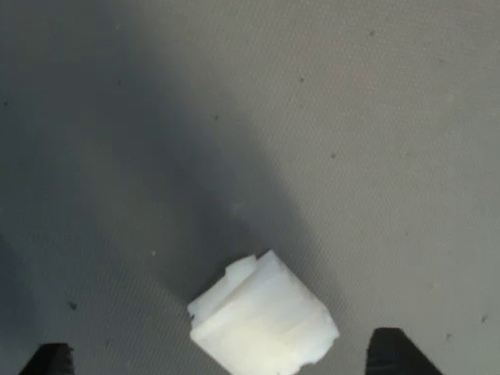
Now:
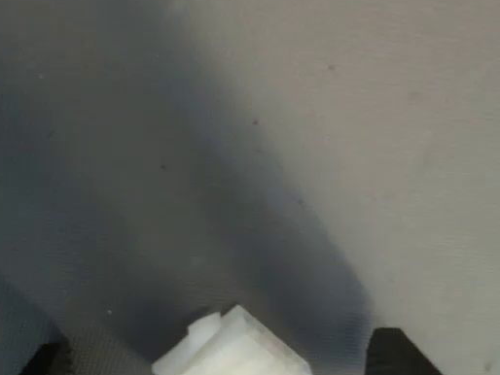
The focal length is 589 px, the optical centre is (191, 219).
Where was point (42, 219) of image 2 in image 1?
[101, 161]
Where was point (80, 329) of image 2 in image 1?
[124, 269]
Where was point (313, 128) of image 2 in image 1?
[351, 87]
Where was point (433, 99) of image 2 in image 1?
[457, 66]
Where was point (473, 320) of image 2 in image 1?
[475, 273]
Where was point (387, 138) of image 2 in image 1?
[415, 100]
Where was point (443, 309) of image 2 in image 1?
[450, 262]
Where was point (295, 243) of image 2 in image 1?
[325, 194]
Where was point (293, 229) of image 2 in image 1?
[324, 181]
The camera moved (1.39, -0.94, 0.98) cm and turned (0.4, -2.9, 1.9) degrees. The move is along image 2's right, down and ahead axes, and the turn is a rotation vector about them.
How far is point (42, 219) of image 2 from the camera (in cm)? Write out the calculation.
Same point in image 1: (101, 161)
Lens distortion: small
With the camera's turn undone = (101, 161) rotated by (-0.4, 2.9, -1.9) degrees = (130, 168)
Disparity in x = 130 - 42 = 88 px
Pixels from centre = 130 - 191 = -61 px
Depth = (focal length · move right - pixels from centre · move ahead) / disparity = (589 · 1.39 - (-61) · 0.98) / 88 = (818.71 - (-59.78)) / 88 = 878.49 / 88 = 10.0 cm
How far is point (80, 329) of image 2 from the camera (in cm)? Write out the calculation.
Same point in image 1: (124, 269)
Lens distortion: small
With the camera's turn undone = (124, 269) rotated by (-0.4, 2.9, -1.9) degrees = (156, 275)
Disparity in x = 156 - 80 = 76 px
Pixels from centre = 156 - 191 = -35 px
Depth = (focal length · move right - pixels from centre · move ahead) / disparity = (589 · 1.39 - (-35) · 0.98) / 76 = (818.71 - (-34.3)) / 76 = 853.01 / 76 = 11.2 cm
